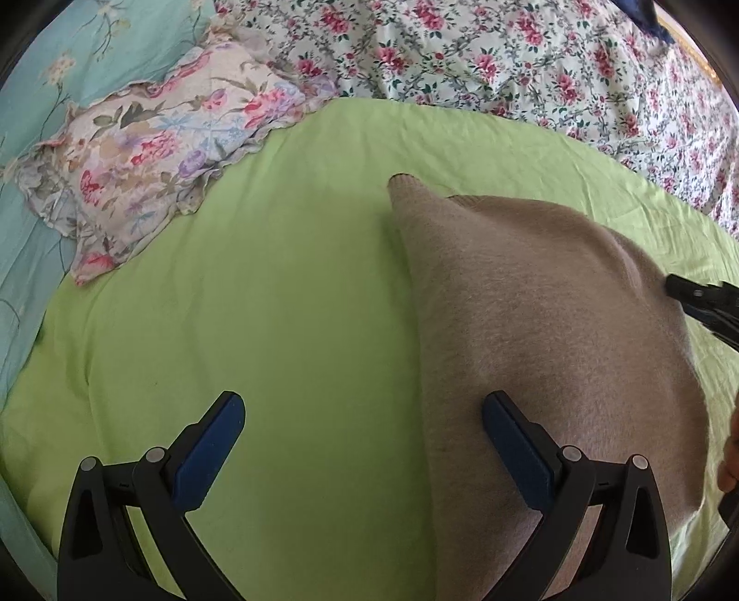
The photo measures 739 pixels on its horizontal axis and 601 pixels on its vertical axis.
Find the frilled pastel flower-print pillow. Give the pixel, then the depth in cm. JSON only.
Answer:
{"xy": [157, 153], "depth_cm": 22.4}

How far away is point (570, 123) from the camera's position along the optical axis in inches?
12.20

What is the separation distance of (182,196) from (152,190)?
0.040 m

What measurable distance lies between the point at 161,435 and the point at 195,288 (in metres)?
0.123

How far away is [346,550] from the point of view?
11.1 centimetres

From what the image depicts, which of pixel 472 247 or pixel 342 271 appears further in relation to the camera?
pixel 342 271

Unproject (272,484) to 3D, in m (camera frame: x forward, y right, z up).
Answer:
(0.132, -0.051, -0.097)

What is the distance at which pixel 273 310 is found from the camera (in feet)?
0.642

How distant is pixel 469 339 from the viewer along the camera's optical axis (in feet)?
0.390

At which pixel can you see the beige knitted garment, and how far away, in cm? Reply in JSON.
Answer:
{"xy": [531, 333], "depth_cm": 11.2}

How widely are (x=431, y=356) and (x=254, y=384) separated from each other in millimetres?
109

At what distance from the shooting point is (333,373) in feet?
0.556

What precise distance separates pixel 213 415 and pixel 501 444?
0.103m

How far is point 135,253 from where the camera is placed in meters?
0.240

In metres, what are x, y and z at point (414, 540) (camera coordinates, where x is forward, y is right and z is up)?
(0.113, 0.027, -0.121)

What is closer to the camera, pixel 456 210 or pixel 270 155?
pixel 456 210

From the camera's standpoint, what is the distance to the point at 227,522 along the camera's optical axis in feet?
0.380

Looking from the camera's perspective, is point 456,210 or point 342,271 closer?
point 456,210

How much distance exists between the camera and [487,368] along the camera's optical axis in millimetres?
110
